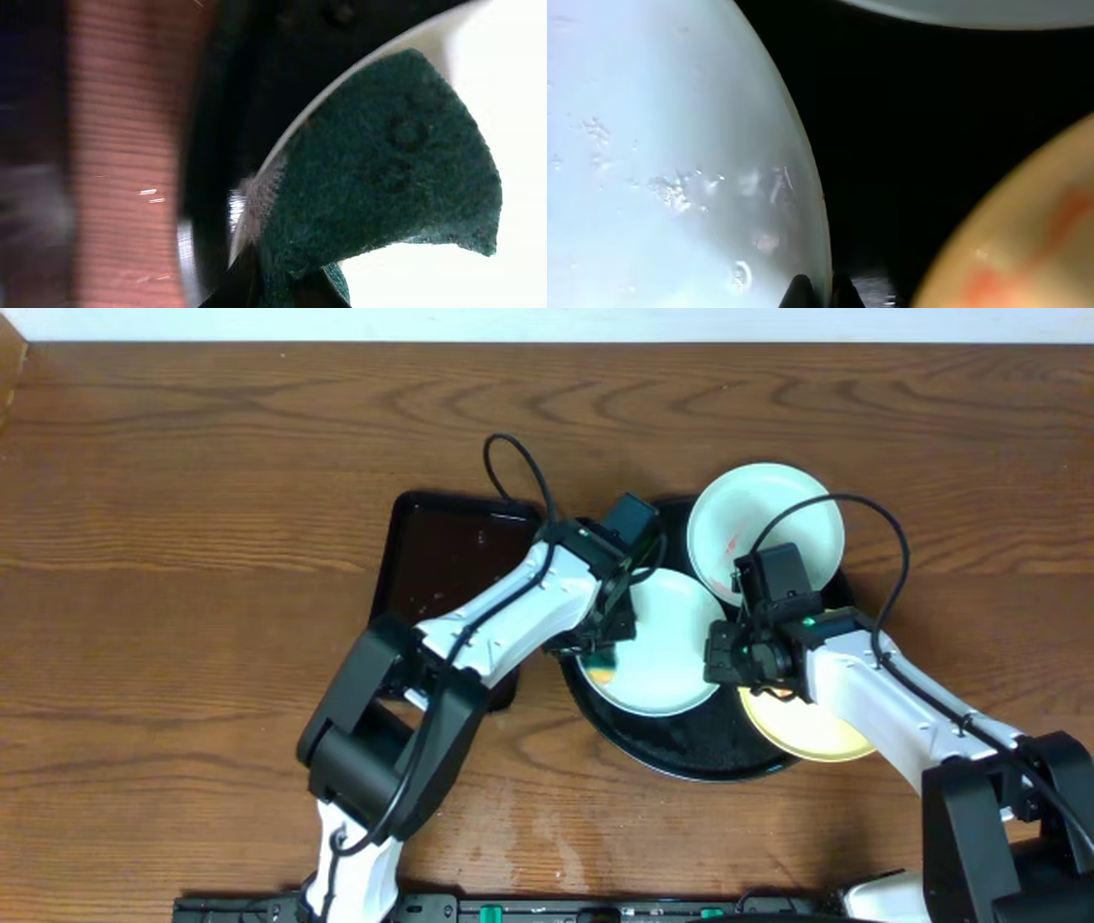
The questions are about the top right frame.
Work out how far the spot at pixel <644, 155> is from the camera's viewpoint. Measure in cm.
10.9
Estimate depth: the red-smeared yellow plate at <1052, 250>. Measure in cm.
9.4
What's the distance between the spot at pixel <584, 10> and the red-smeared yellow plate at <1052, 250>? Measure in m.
0.144
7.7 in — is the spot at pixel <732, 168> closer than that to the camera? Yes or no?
Yes
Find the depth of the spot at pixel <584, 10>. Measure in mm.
104
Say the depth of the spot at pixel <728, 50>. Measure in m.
0.101
